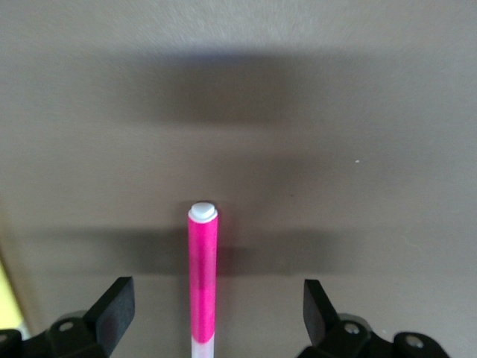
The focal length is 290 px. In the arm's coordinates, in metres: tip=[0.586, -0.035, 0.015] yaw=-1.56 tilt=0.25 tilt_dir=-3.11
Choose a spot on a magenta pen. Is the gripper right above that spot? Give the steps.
Magenta pen: at (202, 280)
Spot straight below the gripper: (222, 266)
Offset right in the image ~ -0.012 m
Offset up in the image ~ -0.002 m
Image right, in the arm's axes = (cos(yaw), sin(yaw)) = (cos(-1.56), sin(-1.56)) = (0.011, -1.000)
Image up, in the arm's axes = (-sin(yaw), cos(yaw)) = (1.000, 0.011)
Move = offset right * image right + offset up * image up = -0.012 * (0.011, -1.000) + (-0.002) * (1.000, 0.011) = (-0.002, 0.012) m
Goal = tip + move = (0.586, -0.035) + (-0.002, 0.012) = (0.584, -0.023) m
Length of the move = sqrt((-0.002)**2 + 0.012**2) = 0.012 m
Lined up (within 0.02 m)? 0.012 < 0.02, so yes
